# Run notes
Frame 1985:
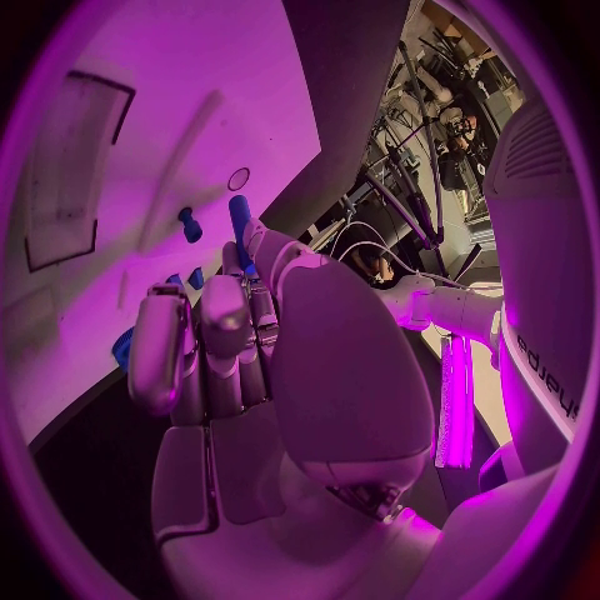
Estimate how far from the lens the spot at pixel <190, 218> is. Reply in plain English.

Roughly 4 inches from the viewpoint.

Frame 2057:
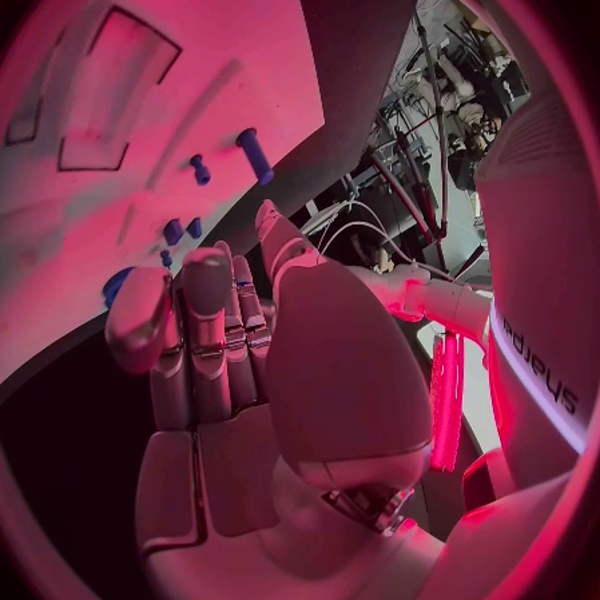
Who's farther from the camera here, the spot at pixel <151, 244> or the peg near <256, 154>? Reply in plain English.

The spot at pixel <151, 244>, by depth.

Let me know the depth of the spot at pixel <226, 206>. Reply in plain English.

Roughly 10 inches from the viewpoint.

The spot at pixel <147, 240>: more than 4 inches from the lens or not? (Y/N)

Y

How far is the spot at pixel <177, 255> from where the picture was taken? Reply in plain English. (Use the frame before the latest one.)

Looks like 6 inches.

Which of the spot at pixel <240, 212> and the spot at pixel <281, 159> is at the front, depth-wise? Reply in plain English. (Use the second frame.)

It looks like the spot at pixel <281, 159> is nearer.

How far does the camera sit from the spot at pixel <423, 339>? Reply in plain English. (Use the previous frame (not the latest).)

Depth: 70 inches.

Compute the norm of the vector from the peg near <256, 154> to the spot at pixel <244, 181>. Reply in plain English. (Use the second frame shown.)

Around 4 inches.

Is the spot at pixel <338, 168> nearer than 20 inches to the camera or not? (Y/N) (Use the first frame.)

Y

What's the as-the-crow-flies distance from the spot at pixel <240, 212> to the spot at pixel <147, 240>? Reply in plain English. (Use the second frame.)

My estimate is 8 inches.

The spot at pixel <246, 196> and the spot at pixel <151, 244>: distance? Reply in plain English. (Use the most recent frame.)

They're about 7 inches apart.

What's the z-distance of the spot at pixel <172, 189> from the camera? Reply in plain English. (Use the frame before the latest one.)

About 3 inches from the camera.

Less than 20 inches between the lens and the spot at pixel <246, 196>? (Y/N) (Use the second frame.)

Y

